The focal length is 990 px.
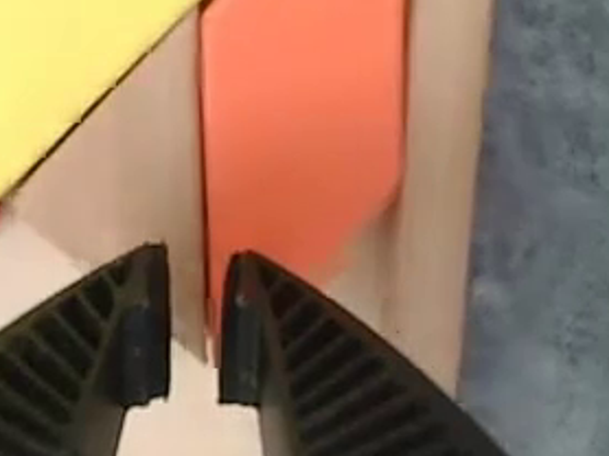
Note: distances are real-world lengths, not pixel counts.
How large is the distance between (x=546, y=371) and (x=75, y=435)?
8.1 centimetres

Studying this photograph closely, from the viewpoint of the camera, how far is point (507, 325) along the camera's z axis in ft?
0.486

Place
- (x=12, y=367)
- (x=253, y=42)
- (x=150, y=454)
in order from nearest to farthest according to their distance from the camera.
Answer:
1. (x=12, y=367)
2. (x=253, y=42)
3. (x=150, y=454)

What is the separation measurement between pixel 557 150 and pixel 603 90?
0.010 metres

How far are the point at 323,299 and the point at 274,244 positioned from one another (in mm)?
20

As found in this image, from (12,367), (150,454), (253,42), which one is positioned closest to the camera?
(12,367)

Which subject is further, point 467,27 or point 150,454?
point 150,454

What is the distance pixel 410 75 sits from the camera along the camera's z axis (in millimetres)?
125

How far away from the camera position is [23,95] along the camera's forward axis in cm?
11.8

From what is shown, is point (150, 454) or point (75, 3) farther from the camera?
point (150, 454)

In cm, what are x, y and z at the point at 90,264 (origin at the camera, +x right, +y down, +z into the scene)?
(-2.9, 0.5, 13.3)

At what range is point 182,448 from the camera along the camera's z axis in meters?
0.146

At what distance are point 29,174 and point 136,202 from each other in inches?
0.57

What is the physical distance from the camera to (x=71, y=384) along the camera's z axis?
0.330ft

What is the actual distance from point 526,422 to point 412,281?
0.033 meters

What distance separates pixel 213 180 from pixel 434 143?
0.096ft

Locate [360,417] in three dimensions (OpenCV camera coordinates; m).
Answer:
(0.005, 0.018, 0.097)

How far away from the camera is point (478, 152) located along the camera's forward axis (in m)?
0.138

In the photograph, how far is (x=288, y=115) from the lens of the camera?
0.124m

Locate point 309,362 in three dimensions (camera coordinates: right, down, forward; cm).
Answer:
(0.0, 1.4, 10.4)

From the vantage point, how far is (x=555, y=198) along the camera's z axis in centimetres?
14.2

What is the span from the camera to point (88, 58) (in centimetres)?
11.8

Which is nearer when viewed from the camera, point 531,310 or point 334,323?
point 334,323
